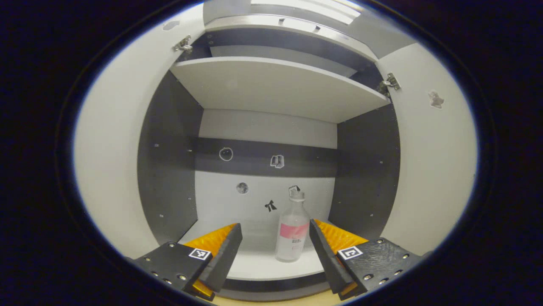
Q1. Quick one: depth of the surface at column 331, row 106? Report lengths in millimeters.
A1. 342

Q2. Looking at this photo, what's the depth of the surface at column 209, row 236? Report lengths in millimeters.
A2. 99

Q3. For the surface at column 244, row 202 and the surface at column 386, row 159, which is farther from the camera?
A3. surface at column 244, row 202

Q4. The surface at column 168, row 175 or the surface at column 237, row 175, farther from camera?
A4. surface at column 237, row 175

